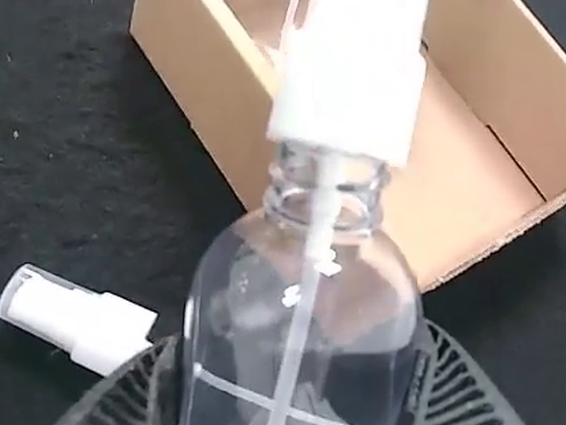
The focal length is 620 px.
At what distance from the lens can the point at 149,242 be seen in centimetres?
20.9

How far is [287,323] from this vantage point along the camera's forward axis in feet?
0.324

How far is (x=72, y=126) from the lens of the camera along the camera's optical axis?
0.716 ft

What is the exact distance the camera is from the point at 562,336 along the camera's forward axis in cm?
25.5

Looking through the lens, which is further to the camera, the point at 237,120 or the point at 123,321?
the point at 237,120

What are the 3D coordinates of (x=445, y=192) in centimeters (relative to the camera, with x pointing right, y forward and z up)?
(7.1, 27.2, 0.9)

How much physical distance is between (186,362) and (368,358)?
0.034m

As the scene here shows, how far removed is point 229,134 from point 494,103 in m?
0.142

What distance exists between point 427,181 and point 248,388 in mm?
187

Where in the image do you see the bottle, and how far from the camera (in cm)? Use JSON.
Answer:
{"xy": [298, 317], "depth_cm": 9.8}

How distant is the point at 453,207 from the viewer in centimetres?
27.0

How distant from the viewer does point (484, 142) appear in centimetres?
29.5

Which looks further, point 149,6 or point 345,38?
point 149,6

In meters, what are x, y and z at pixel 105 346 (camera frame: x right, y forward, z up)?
(-0.050, 0.174, -0.038)

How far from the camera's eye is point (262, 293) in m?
0.101

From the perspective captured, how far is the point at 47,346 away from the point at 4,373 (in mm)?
13

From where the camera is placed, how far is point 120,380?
0.343 feet

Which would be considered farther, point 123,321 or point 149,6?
point 149,6
